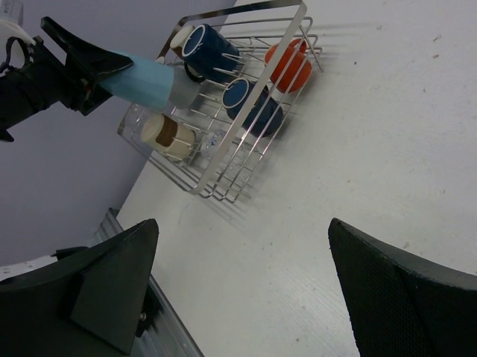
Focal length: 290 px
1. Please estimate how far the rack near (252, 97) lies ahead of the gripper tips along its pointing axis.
Roughly 24.5 centimetres.
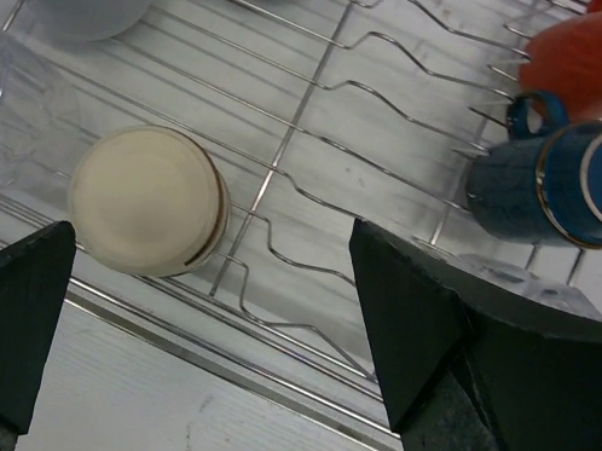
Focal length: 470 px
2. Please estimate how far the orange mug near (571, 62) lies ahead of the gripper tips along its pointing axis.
Roughly 14.2 centimetres.
